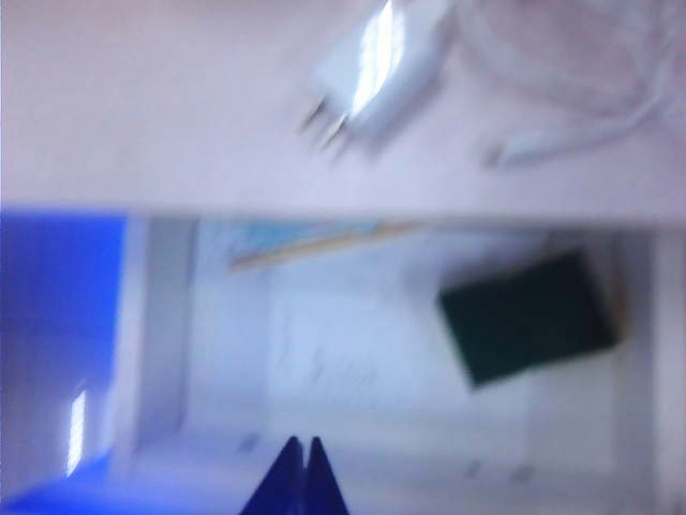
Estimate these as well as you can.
physical length of the sponge @ (527, 315) = 0.103 metres
the sponge @ (527, 315) width across = 0.066 metres
